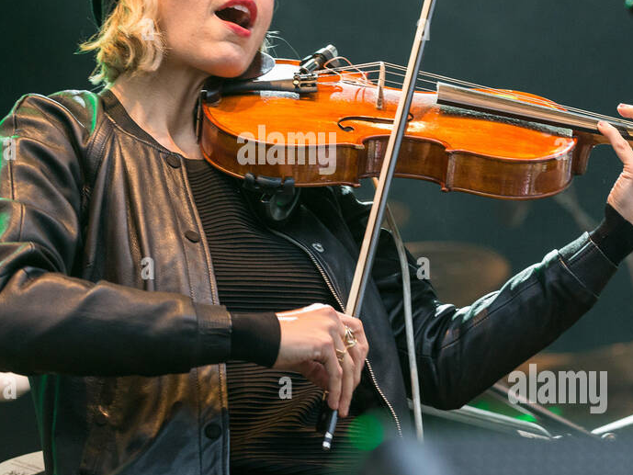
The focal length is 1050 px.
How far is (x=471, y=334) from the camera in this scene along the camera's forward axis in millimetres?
1990

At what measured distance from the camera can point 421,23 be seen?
6.17 feet

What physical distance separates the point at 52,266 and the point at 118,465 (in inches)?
12.4

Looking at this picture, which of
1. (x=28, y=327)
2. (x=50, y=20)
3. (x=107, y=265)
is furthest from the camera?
(x=50, y=20)

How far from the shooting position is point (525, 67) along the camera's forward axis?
356 cm

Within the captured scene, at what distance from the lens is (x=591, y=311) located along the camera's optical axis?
3.89 m

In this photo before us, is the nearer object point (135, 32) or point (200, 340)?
point (200, 340)

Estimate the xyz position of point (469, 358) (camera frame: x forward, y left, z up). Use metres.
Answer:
(1.98, -0.28, -0.22)

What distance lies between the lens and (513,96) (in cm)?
209

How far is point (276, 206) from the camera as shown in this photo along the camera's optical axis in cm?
184

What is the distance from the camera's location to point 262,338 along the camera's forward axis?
1.53 m

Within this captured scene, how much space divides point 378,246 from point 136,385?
66cm

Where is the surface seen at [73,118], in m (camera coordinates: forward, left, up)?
(1.81, 0.42, 0.21)

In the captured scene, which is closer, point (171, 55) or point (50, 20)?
point (171, 55)

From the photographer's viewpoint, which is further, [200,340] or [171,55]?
[171,55]

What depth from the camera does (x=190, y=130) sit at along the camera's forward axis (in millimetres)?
1991

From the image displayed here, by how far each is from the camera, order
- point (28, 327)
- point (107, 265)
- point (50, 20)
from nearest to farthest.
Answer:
point (28, 327) → point (107, 265) → point (50, 20)

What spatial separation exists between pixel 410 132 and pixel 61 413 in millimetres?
813

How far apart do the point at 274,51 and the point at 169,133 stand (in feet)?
2.77

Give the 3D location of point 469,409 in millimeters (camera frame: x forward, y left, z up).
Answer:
(2414, -346, -388)

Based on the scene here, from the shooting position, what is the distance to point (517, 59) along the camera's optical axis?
3.56m

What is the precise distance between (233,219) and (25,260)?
0.42 metres

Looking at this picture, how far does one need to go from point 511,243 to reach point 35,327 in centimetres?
253
